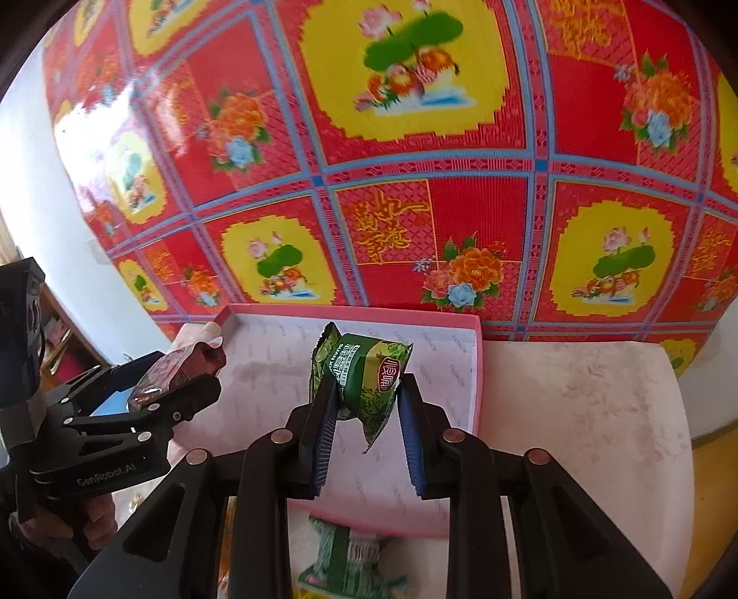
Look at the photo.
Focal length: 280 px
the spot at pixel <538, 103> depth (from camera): 4 inches
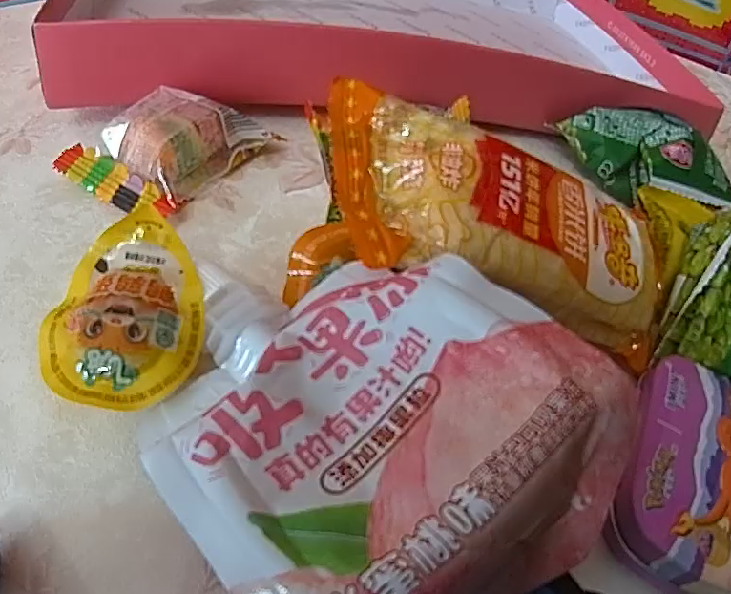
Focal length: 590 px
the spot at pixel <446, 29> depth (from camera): 11 inches
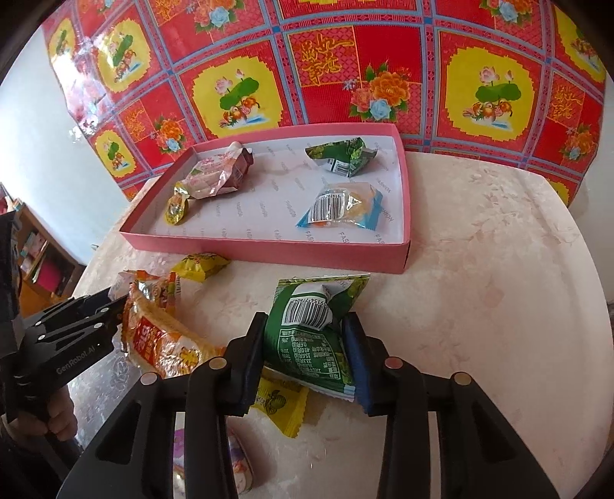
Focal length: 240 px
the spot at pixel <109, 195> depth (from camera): 16 inches
